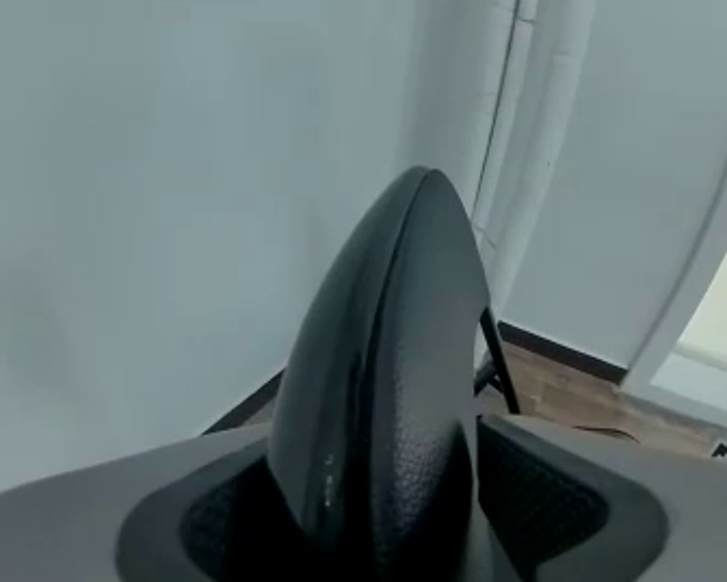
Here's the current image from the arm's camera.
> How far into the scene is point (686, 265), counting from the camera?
Around 81.1cm.
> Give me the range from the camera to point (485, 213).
Somewhere near 91.2cm.
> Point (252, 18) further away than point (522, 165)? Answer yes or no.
No.
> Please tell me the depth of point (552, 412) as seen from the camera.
100.0cm or so.
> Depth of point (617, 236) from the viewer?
Roughly 90.0cm.
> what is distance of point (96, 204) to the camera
Close to 42.3cm.
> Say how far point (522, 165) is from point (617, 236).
I get 47.1cm.
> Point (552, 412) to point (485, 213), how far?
73.1cm or so.
